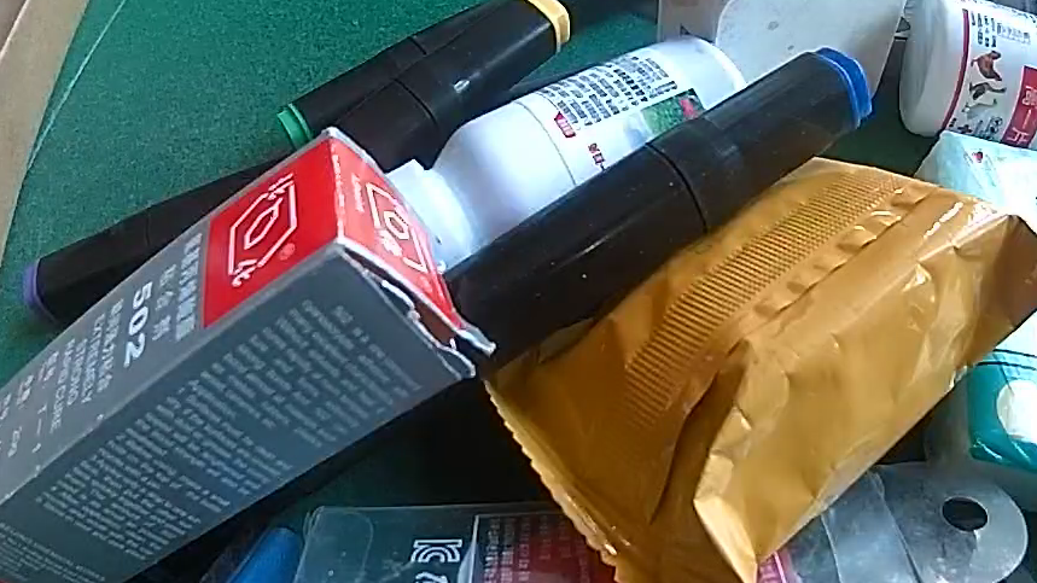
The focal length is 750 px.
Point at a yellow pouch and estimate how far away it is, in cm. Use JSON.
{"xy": [701, 420], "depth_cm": 8.9}
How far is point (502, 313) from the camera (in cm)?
10.0
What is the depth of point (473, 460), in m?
0.126
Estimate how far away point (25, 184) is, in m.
0.165
